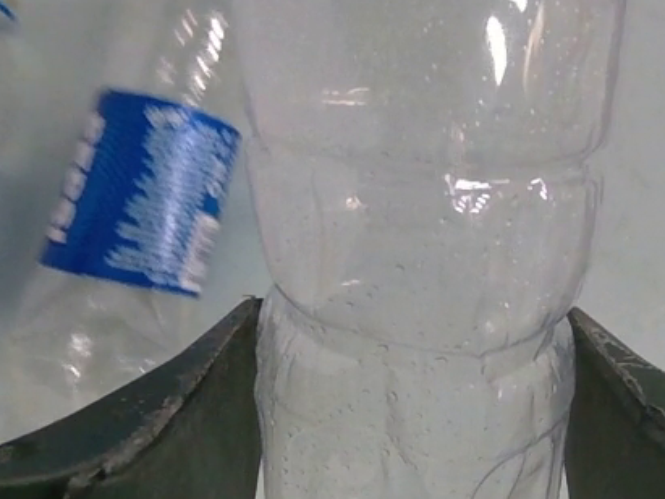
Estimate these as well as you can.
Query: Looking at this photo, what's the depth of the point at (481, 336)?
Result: 11.4 cm.
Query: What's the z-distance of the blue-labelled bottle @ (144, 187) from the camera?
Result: 28.8 cm.
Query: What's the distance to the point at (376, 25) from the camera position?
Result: 10.6 cm.
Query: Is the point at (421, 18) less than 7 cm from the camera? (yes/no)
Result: No.
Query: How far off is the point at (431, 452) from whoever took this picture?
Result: 11.8 cm.
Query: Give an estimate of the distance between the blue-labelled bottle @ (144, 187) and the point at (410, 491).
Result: 20.0 cm.
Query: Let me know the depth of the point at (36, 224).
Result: 35.8 cm.
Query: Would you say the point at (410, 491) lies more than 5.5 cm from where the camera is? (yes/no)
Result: Yes.
